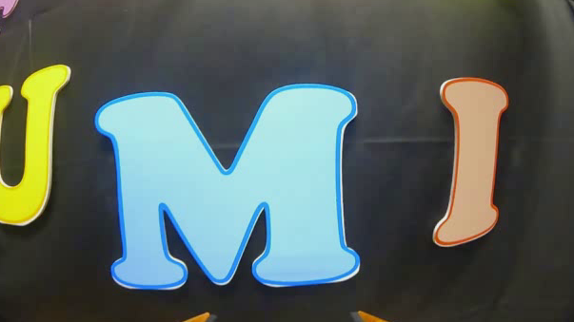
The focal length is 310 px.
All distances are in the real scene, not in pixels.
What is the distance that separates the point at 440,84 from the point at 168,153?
390mm

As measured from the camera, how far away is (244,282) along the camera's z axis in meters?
0.371

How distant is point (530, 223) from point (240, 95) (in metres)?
0.533

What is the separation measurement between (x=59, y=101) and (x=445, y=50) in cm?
60.5

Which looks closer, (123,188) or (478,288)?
(123,188)

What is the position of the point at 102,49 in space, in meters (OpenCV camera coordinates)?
(-0.282, -0.205, 0.380)

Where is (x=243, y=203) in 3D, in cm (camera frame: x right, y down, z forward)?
(-5.3, 5.8, 36.2)

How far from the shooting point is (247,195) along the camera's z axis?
363mm

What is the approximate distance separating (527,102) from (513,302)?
1.377 feet

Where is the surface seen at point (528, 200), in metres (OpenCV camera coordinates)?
(0.419, 0.064, 0.399)

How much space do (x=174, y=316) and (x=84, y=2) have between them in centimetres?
63.6

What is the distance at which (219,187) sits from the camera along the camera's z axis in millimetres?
361

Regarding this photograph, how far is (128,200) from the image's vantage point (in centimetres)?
36.0

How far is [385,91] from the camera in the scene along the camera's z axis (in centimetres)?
38.8

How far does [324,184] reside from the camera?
0.371m

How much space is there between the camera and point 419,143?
0.388 metres

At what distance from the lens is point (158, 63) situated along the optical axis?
1.243 ft

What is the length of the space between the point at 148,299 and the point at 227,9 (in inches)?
19.53

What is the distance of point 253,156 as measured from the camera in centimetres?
36.4
